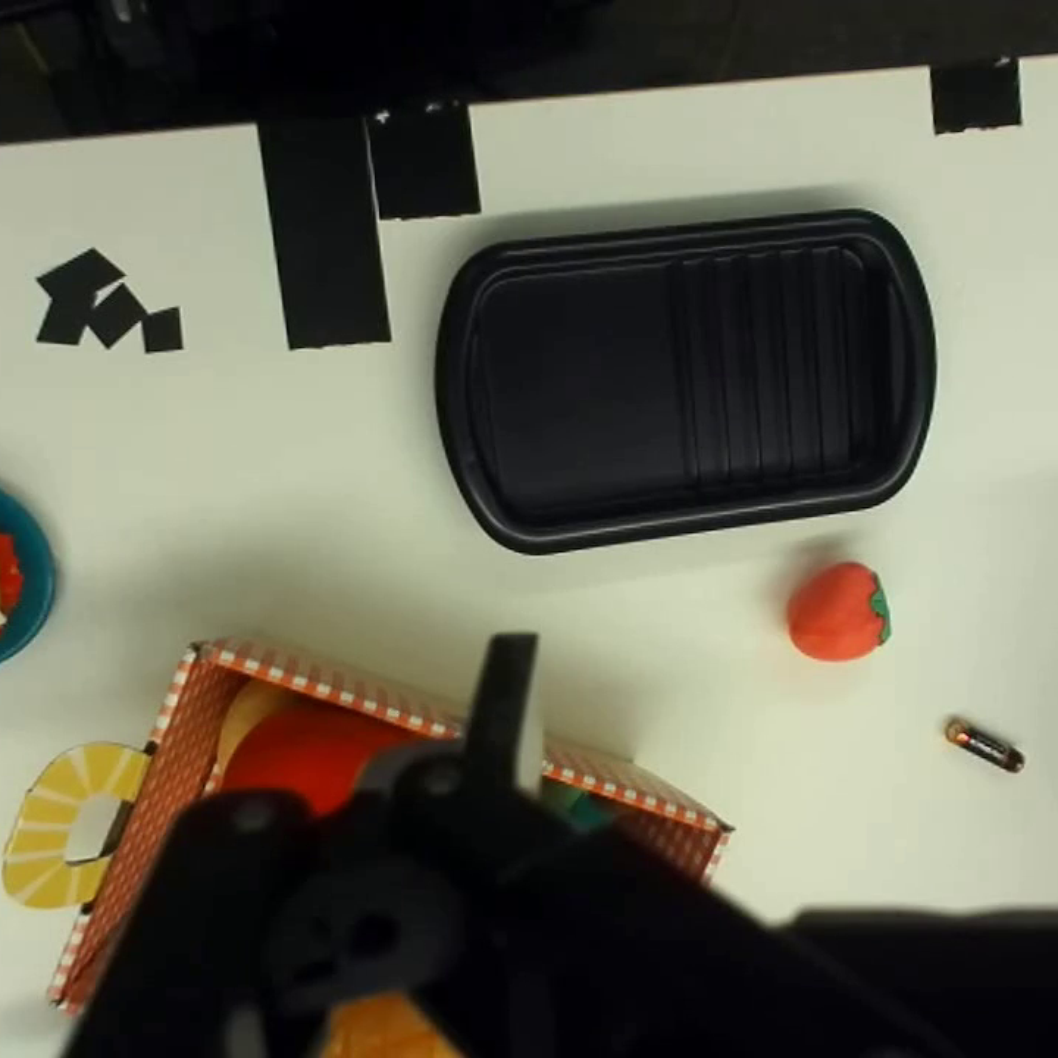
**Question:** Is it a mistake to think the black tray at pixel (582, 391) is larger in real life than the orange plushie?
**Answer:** no

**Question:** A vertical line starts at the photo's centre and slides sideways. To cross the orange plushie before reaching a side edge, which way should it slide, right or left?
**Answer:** right

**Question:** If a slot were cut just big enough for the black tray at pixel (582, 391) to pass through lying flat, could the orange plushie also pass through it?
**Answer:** yes

